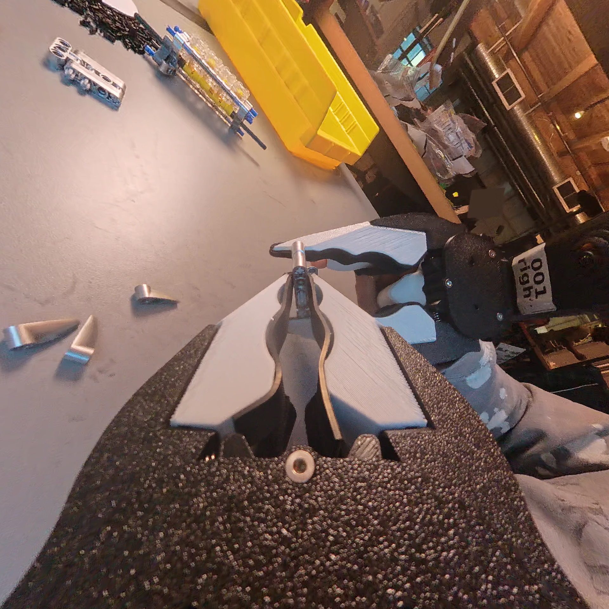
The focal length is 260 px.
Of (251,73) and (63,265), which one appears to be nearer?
(63,265)

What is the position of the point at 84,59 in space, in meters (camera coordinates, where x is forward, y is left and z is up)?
(0.179, 0.154, 0.171)

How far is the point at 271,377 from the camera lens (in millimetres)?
76

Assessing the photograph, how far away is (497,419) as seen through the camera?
0.30 m

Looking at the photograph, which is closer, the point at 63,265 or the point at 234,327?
the point at 234,327

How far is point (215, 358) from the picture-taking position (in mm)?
83

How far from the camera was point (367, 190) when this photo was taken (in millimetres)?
1199

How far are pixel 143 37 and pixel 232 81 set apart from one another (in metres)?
0.09

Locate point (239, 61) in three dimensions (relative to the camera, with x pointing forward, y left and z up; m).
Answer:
(0.384, 0.098, 0.365)

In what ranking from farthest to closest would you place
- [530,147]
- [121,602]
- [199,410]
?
1. [530,147]
2. [199,410]
3. [121,602]

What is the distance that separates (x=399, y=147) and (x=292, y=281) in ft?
1.95

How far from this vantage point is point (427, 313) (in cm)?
16.4

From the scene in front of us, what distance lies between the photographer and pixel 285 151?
38.9 centimetres

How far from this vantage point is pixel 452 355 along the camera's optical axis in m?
0.17

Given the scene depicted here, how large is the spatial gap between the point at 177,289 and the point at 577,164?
24.924 feet

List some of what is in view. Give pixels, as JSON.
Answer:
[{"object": "long clear-and-yellow assembly", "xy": [211, 79]}]

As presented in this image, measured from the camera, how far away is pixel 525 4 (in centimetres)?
379.3

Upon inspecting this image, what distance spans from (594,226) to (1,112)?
29.9cm
